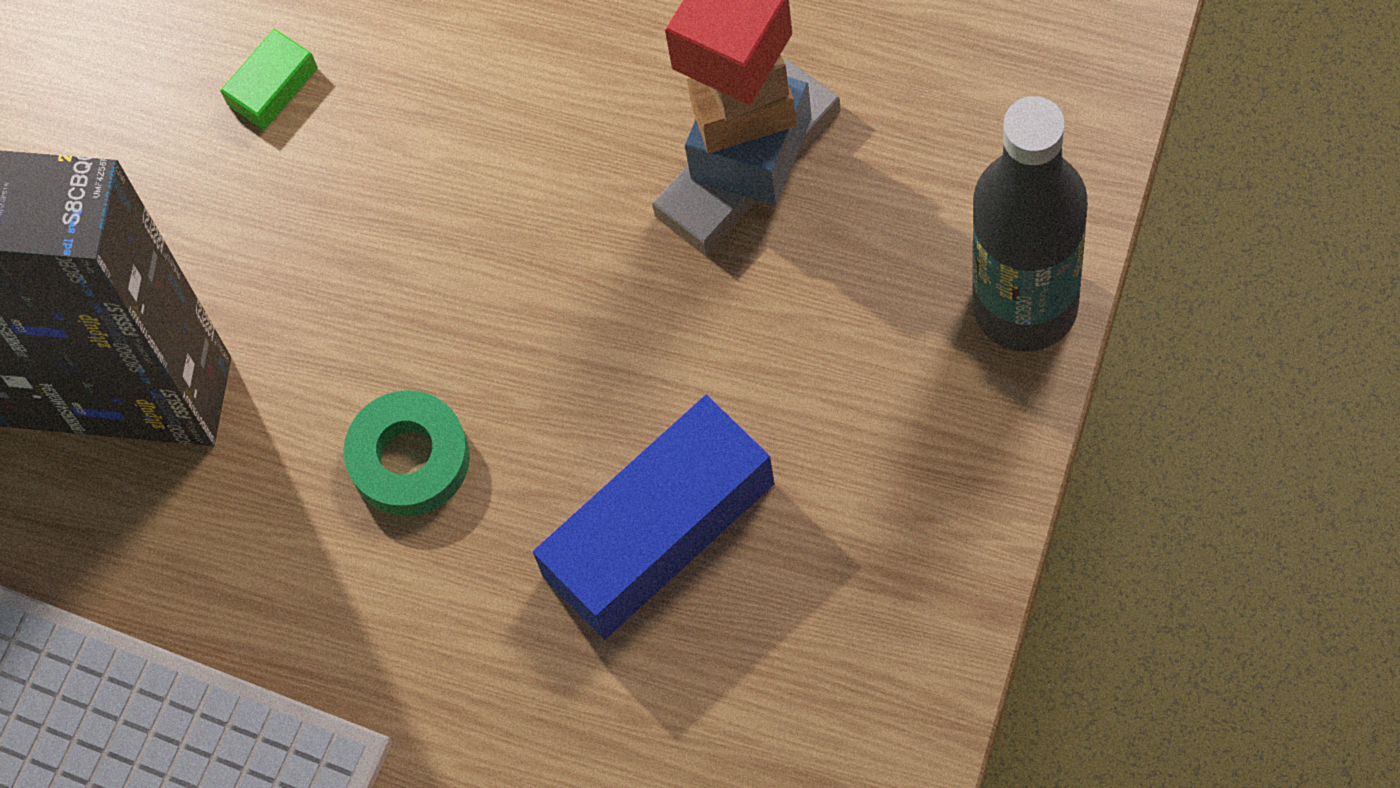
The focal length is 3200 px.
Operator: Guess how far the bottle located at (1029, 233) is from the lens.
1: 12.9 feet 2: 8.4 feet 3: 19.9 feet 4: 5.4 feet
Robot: 4
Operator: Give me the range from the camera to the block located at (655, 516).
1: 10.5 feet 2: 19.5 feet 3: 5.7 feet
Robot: 3
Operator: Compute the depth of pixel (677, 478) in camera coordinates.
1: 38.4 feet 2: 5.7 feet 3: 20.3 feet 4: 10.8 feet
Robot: 2
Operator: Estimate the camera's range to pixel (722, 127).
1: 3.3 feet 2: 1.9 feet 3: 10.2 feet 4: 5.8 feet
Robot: 4
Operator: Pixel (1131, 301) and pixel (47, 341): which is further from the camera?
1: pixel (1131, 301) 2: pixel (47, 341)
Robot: 1
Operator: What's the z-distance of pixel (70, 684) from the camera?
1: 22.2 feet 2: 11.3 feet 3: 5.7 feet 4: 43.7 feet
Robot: 3
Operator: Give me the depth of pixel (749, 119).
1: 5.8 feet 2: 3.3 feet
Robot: 1
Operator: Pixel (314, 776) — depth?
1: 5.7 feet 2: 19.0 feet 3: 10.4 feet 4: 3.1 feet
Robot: 1
